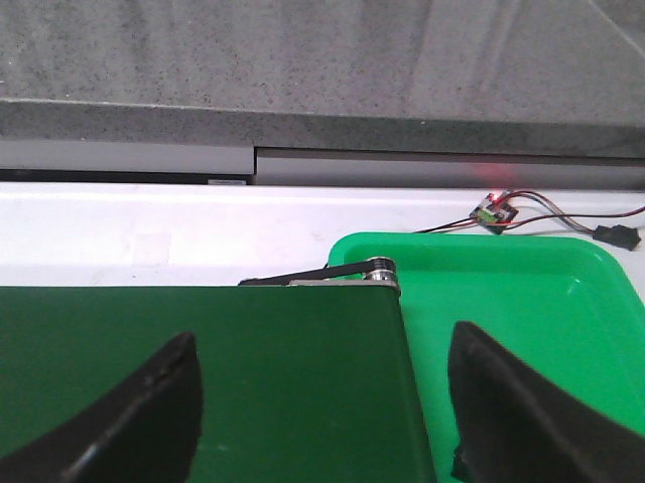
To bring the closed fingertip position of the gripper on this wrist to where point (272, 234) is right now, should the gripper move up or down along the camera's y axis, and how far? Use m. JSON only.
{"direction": "up", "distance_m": 0.027}

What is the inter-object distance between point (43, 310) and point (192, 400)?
258 millimetres

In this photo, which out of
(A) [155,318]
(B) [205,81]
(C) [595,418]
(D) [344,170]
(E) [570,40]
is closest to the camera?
(C) [595,418]

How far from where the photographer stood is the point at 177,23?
54.5cm

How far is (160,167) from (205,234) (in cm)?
9.2

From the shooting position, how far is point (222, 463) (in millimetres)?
264

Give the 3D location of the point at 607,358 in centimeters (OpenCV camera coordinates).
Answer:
(23.4, 10.5, 40.6)

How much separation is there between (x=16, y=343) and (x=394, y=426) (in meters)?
0.23

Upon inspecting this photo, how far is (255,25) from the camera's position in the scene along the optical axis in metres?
0.56

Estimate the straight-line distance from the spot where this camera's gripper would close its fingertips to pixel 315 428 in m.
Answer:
0.18

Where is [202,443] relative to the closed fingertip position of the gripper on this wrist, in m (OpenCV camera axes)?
(-0.066, 0.084, 0.154)

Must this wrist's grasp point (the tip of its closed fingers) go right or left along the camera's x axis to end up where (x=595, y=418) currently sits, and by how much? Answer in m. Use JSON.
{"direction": "right", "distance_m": 0.038}

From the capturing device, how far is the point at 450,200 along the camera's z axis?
52.8 centimetres

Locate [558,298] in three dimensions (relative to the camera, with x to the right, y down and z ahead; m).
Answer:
(0.213, 0.061, 0.444)

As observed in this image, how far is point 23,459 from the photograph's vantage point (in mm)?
67

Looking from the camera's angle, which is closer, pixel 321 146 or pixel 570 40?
pixel 321 146

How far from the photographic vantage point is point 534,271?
458mm

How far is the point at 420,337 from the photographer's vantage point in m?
0.40

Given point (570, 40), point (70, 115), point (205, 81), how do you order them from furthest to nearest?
point (570, 40) > point (205, 81) > point (70, 115)

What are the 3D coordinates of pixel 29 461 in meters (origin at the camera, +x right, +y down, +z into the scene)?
(-0.038, 0.031, 0.066)

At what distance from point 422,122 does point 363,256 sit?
139 millimetres

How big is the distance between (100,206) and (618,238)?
505 mm

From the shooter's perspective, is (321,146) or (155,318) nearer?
(155,318)

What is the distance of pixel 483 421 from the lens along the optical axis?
94 mm

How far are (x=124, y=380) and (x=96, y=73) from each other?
1.466 ft

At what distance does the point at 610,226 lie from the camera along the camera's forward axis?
513 mm

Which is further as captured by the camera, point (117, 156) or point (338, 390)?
point (117, 156)
